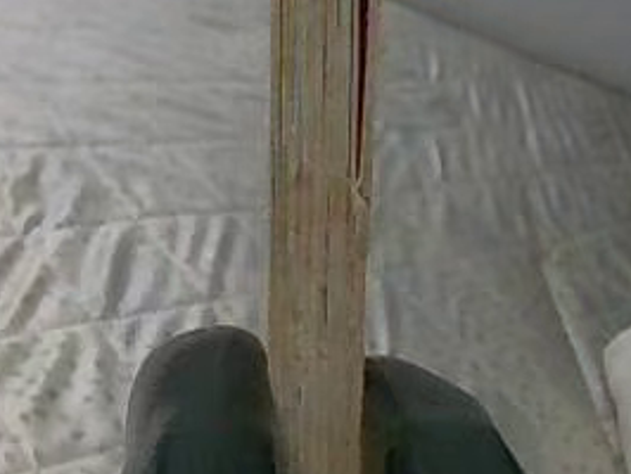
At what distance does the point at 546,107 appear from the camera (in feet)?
3.976

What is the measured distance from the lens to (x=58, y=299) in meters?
0.604

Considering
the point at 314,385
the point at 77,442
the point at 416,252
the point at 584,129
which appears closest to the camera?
the point at 314,385

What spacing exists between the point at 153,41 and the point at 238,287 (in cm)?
34.9

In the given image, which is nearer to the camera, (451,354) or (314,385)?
(314,385)

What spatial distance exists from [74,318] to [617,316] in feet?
1.704

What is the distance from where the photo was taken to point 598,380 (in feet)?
2.630

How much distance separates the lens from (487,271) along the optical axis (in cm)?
86.1

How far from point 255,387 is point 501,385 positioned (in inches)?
26.78

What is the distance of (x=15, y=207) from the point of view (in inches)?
25.98

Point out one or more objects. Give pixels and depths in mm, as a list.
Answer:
- book (326,235): 86 mm

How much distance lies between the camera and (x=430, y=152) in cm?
99.8

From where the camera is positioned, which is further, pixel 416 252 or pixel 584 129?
pixel 584 129

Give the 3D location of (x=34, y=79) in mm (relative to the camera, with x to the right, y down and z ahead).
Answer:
(-235, -131, 802)

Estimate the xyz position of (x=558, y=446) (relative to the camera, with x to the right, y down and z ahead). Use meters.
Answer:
(0.177, 0.154, 0.708)

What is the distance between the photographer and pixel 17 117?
0.748m

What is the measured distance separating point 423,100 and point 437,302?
0.362 metres

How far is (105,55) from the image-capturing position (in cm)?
88.1
